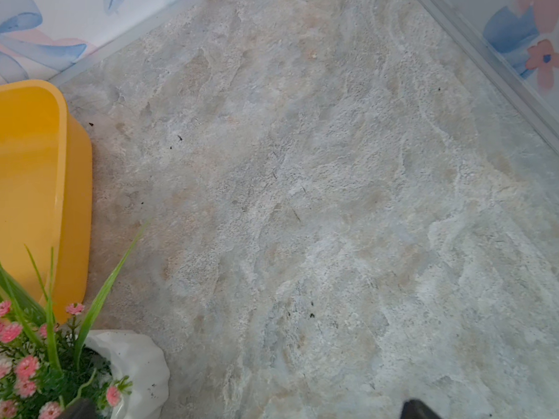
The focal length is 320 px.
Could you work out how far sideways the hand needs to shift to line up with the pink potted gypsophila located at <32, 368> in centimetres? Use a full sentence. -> The left/right displacement of the pink potted gypsophila located at <32, 368> relative to the tool tip is 11.9 cm left.
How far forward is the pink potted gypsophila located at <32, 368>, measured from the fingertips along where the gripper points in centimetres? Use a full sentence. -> Projected onto the approach axis, the distance from the fingertips to the pink potted gypsophila located at <32, 368> comes to 6.1 cm.
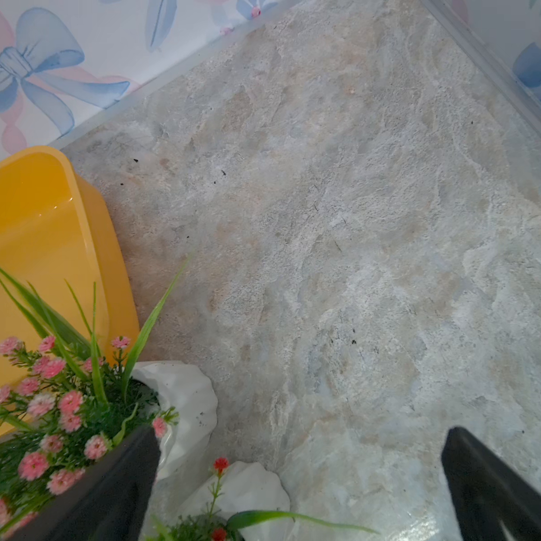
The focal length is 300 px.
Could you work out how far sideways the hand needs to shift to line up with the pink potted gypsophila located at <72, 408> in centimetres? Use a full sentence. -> The left/right displacement of the pink potted gypsophila located at <72, 408> relative to the tool tip is 12.5 cm left.
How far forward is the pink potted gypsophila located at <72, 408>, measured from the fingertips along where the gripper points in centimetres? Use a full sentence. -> Projected onto the approach axis, the distance from the fingertips to the pink potted gypsophila located at <72, 408> comes to 5.1 cm.
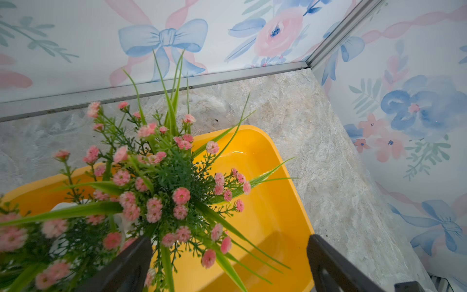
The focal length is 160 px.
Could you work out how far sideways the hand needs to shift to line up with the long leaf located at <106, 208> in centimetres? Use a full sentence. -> The left/right displacement of the long leaf located at <106, 208> relative to the tool tip is 8.8 cm left.
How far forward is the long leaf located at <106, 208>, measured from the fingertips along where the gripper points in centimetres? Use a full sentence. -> Projected onto the approach axis, the distance from the fingertips to the long leaf located at <106, 208> comes to 2.3 cm.
